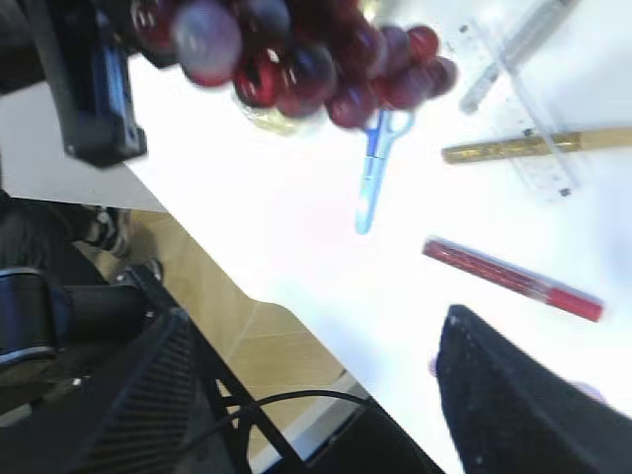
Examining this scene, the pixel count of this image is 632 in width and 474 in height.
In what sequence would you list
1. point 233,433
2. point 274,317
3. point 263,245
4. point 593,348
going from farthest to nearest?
point 274,317, point 233,433, point 263,245, point 593,348

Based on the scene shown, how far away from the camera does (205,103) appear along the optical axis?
0.584m

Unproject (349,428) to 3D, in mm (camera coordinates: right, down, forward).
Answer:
(44, 301, 699)

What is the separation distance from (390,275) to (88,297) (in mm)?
321

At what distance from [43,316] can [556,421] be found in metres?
0.477

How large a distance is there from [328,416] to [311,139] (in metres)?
0.524

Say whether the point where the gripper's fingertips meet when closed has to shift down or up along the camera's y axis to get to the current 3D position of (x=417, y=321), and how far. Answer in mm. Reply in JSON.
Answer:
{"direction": "down", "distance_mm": 60}

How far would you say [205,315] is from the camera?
1652 mm

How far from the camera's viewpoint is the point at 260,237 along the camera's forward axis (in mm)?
513

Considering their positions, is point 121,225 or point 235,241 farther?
point 121,225

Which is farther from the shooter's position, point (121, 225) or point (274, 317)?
point (121, 225)

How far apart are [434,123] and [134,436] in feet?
1.196

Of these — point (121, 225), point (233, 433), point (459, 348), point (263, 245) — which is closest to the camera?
point (459, 348)

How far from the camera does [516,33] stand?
1.192 ft

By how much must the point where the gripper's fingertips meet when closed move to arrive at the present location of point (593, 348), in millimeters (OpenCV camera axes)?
(185, 61, 204)

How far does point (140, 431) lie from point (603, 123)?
0.349 metres

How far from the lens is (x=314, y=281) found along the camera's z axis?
0.466 meters

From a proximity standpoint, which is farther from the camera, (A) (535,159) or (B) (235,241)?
(B) (235,241)

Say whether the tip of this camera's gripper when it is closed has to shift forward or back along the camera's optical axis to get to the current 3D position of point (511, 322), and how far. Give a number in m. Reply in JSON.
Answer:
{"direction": "forward", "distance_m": 0.236}

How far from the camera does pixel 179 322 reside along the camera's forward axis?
0.351ft

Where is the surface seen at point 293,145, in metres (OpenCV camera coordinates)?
(-0.025, -0.074, 0.495)

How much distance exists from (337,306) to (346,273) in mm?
33

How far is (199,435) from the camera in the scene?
516mm

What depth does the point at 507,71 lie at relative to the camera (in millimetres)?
362

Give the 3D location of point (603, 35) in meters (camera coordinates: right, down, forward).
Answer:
(0.197, -0.126, 0.336)

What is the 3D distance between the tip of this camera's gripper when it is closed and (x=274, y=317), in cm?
137.0

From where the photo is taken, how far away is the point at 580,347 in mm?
330
